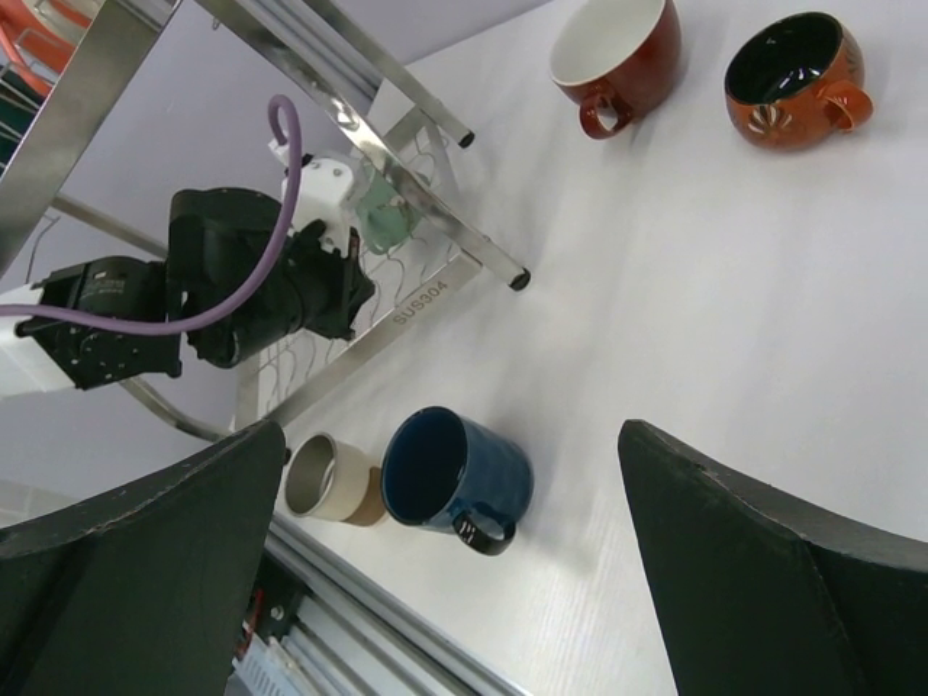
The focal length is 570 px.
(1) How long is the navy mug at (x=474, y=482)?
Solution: 11.6 cm
